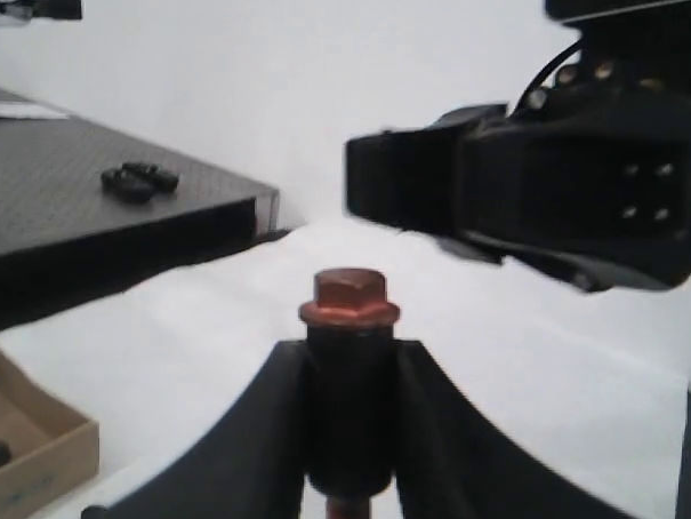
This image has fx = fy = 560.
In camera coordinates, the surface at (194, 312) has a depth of 0.644 m.
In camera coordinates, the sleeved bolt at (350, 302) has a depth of 0.105 m.
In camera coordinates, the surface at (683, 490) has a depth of 0.515 m.
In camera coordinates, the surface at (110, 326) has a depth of 0.594 m.
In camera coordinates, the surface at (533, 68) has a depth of 0.682 m.
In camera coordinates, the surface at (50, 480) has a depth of 0.386 m.
